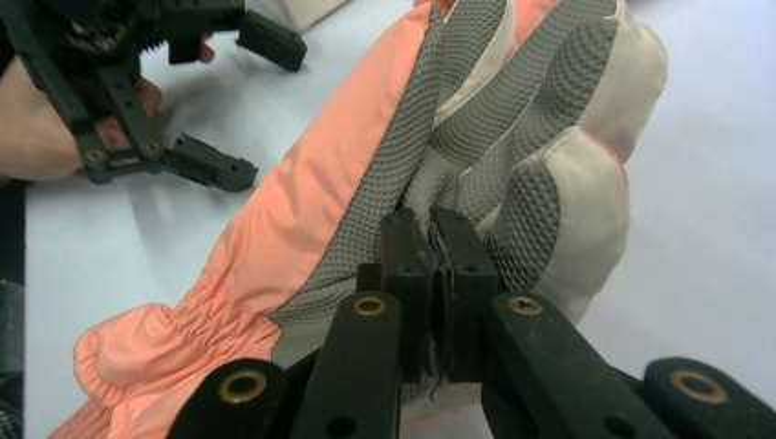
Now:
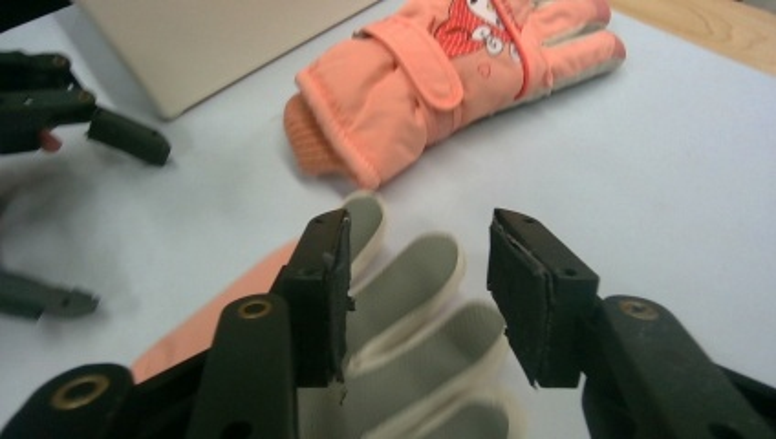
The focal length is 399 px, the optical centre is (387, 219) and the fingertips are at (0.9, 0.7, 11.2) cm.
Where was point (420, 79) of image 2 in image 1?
out of view
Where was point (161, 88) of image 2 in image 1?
[295, 1]
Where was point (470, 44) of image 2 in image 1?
out of view
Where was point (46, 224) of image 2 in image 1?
[205, 126]
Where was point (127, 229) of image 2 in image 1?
[271, 124]
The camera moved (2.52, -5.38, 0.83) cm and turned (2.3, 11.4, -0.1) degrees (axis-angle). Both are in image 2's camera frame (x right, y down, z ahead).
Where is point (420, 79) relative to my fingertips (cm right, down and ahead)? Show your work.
Same point in image 1: out of view, so can't triangulate
Depth by eye ≈ 19.1 cm
Right of the camera = (x − centre x) × depth / focal length = (420 − 387) × 19.1 / 399 = 1.6 cm
Down from the camera = (y − centre y) × depth / focal length = (79 − 219) × 19.1 / 399 = -6.7 cm
From the fingertips = (right, down, depth) − fingertips = (1.6, -6.7, 19.1) − (0.9, 0.7, 11.2) = (0.7, -7.4, 7.9) cm
Between the fingers? no
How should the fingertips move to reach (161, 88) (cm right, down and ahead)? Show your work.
Same point in image 1: (295, 1)
Lens distortion: small
Corrected for the turn = (295, 1) rotated by (-2.3, -11.4, 0.1) degrees = (210, 7)
Shift in y = 7 − 88 = -81 px
Pixels from centre = 7 − 219 = -212 px
Depth = (focal length × move down − pixels from centre × move ahead) / shift = (399 × (-5.38) − (-212) × 0.83) / (-81) = (-2146.62 − (-175.96)) / (-81) = -1970.66 / (-81) = 24.3 cm
Right of the camera = (x − centre x) × depth / focal length = (161 − 387) × 24.3 / 399 = -13.8 cm
Down from the camera = (y − centre y) × depth / focal length = (88 − 219) × 24.3 / 399 = -8.0 cm
From the fingertips = (right, down, depth) − fingertips = (-13.8, -8.0, 24.3) − (0.9, 0.7, 11.2) = (-14.7, -8.7, 13.1) cm
Between the fingers? no
